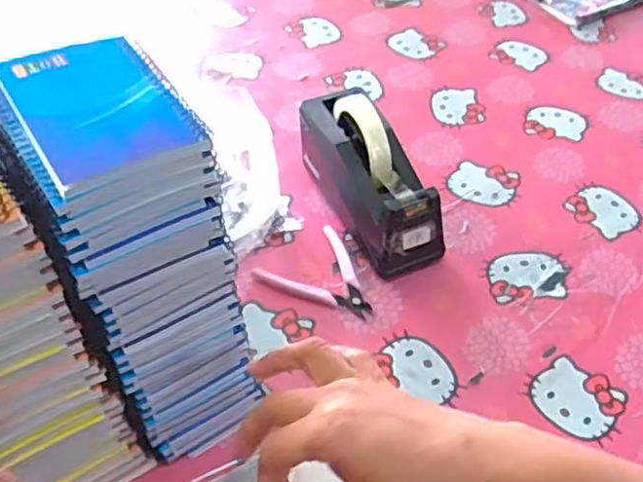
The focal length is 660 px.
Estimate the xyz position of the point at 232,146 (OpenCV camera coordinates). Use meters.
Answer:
(-0.083, -0.090, 0.660)

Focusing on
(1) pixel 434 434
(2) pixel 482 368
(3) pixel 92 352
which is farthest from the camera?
(2) pixel 482 368

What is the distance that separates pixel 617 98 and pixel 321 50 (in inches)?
16.59

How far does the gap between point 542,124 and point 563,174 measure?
9.5 cm

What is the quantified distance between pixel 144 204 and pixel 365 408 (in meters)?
0.18

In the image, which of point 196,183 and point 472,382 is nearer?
point 196,183

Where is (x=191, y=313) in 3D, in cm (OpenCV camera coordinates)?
(-8.9, 5.1, 47.5)

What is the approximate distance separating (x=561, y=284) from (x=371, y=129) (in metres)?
0.25

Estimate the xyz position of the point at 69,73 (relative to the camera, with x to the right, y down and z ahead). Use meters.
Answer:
(-0.149, -0.100, 0.430)

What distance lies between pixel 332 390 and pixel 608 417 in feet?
1.16

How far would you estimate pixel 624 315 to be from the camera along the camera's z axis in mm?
627

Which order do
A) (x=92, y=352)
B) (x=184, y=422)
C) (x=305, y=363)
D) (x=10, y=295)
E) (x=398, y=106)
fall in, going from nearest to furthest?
(x=305, y=363)
(x=10, y=295)
(x=92, y=352)
(x=184, y=422)
(x=398, y=106)

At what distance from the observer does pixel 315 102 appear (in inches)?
28.75

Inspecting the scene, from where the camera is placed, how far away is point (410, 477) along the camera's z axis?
28.3 centimetres

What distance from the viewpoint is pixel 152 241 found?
0.41 m

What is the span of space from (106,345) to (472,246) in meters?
0.39

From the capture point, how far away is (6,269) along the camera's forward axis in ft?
1.25

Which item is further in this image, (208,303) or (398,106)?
(398,106)

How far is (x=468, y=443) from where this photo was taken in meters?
0.29

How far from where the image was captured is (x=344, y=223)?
2.324 ft

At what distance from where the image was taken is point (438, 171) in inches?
30.89

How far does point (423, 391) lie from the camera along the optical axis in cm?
58.0

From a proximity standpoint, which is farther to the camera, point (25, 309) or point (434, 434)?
point (25, 309)
